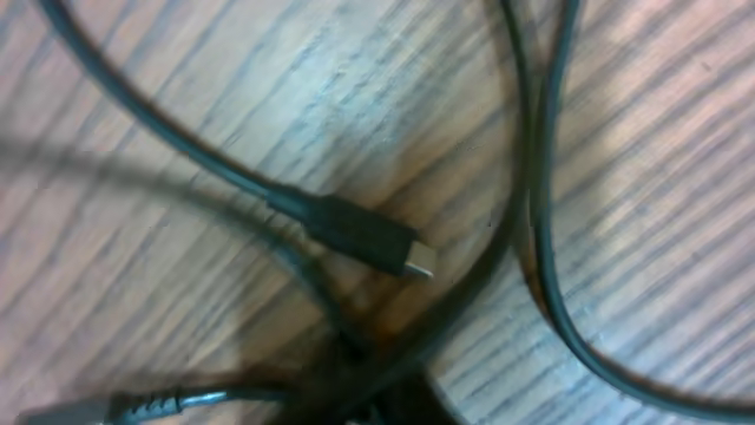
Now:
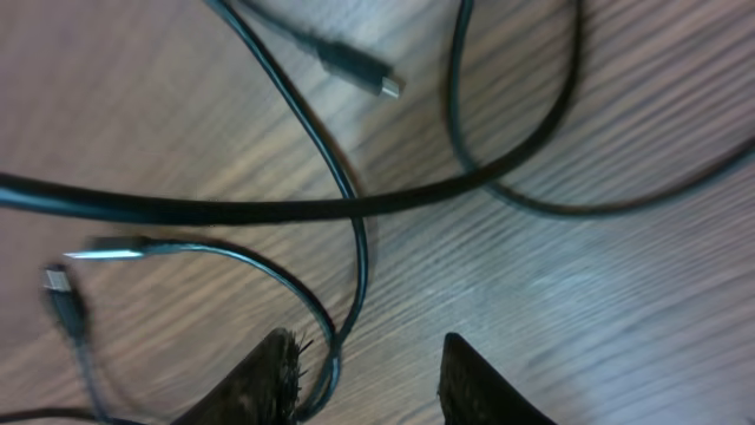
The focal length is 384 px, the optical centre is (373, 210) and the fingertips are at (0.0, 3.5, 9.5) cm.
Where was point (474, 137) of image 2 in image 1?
[576, 315]
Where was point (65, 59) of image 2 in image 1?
out of view
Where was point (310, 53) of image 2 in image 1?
[293, 214]
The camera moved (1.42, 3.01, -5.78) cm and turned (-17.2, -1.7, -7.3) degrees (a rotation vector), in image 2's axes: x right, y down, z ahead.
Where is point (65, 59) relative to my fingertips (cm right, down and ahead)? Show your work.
Match in image 1: out of view, so can't triangulate
Estimated depth ≈ 15.9 cm
Right of the camera ≈ -12.9 cm
Down from the camera ≈ -6.3 cm
Offset = (right, down, depth) - fingertips = (-12.9, -6.3, 15.9) - (0.0, 3.5, 9.5) = (-12.9, -9.8, 6.4) cm
Would closing now pinch that exact spot? no
